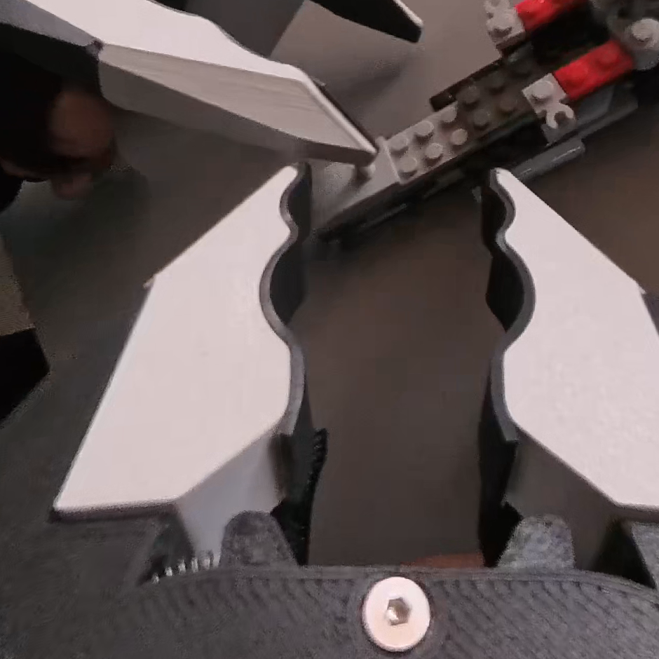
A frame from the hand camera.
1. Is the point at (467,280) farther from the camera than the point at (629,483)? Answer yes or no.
Yes.
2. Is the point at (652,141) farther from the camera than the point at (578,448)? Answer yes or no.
Yes.
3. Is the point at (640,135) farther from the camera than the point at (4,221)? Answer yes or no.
No.
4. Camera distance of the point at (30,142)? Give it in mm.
151
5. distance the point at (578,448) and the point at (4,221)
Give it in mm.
291
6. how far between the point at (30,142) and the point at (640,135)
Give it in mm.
162
